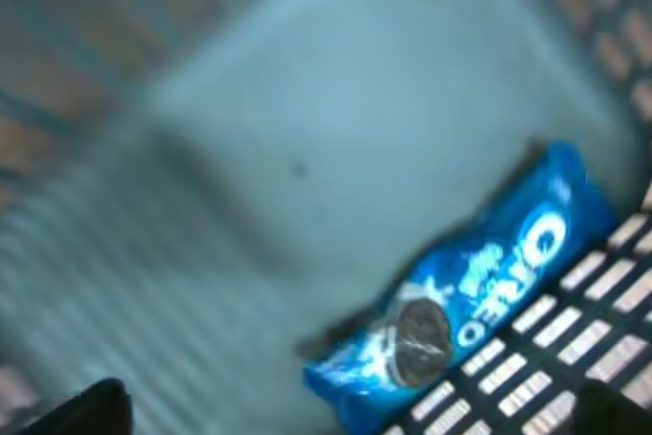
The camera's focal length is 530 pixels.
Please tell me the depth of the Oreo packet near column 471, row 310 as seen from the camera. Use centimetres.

About 28.3 centimetres

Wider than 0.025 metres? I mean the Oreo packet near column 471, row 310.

Yes

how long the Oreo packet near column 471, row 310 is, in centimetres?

About 19.0 centimetres

